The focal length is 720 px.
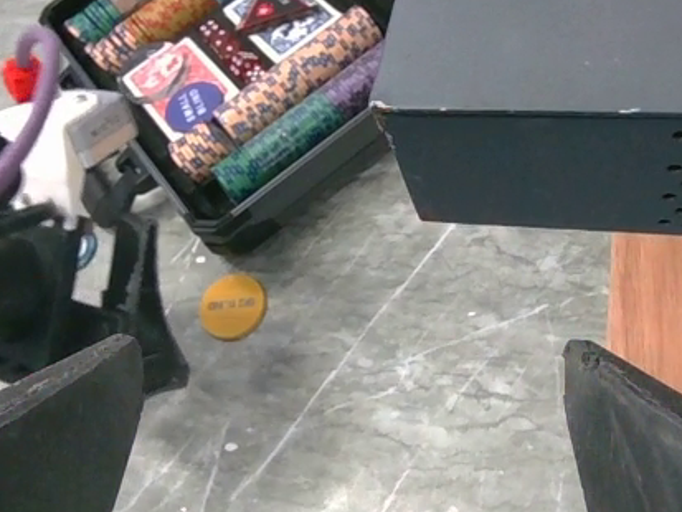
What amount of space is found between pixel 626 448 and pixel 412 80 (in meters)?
0.077

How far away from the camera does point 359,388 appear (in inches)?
17.45

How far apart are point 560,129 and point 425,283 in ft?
1.109

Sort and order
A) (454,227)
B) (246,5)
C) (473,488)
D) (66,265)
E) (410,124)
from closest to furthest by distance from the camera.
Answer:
(410,124)
(66,265)
(473,488)
(454,227)
(246,5)

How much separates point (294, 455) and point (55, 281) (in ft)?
0.571

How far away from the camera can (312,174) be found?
489 mm

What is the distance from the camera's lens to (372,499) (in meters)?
0.410

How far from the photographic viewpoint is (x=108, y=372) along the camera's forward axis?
131 mm

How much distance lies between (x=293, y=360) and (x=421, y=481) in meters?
0.115

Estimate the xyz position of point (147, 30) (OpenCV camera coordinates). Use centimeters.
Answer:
(-16.0, -18.7, 60.4)

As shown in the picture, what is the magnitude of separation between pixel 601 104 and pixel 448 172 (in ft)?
0.121

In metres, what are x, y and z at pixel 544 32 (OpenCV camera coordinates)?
(0.039, -0.043, 0.135)

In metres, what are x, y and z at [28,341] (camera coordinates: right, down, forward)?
(-0.155, 0.042, 0.364)

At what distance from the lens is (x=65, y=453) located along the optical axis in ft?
0.374

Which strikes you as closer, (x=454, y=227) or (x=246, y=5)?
(x=454, y=227)

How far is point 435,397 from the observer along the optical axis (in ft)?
1.402

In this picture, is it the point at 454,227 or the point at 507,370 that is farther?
the point at 454,227

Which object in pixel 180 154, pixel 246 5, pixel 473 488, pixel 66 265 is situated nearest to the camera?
pixel 66 265

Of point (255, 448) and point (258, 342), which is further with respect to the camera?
point (258, 342)

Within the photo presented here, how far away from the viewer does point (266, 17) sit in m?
0.582

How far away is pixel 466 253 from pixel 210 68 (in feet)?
0.863

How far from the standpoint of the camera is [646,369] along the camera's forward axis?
387 mm

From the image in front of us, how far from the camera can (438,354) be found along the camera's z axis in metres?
0.440
